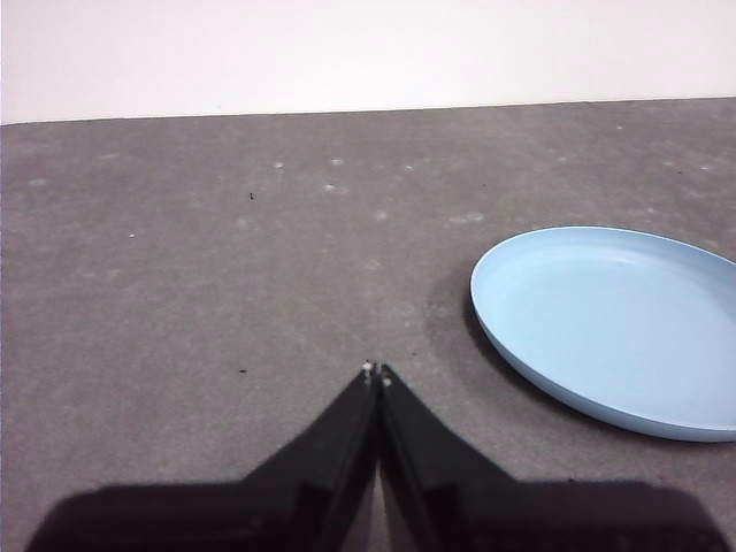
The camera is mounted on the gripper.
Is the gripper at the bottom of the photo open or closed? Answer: The gripper looks closed, with its two dark finger tips meeting.
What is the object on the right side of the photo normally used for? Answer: It looks like a plate, which is normally used for serving or holding food.
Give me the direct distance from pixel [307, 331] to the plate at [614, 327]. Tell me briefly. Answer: ~19.5 centimetres
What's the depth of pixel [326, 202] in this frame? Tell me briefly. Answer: Close to 49.4 centimetres.
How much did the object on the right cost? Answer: The photo doesn't show its price, so I can't tell.
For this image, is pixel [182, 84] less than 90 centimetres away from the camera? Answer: Yes.
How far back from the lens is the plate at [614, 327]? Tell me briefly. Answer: Maybe 33.4 centimetres.
